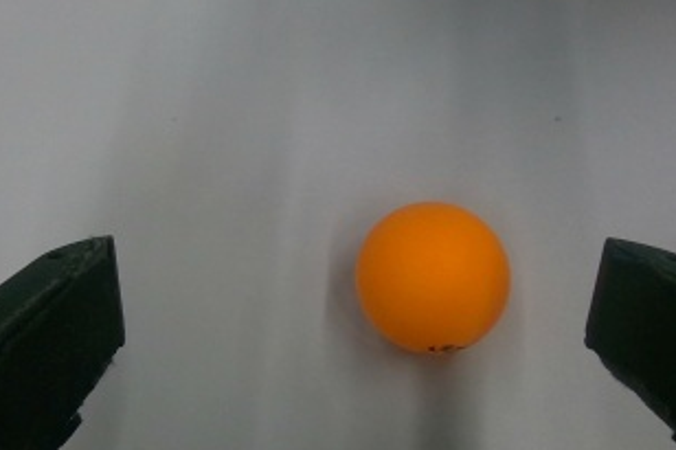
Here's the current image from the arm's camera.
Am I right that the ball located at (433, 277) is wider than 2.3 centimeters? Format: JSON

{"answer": true}

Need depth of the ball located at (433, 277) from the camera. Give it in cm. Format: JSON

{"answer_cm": 11.3}

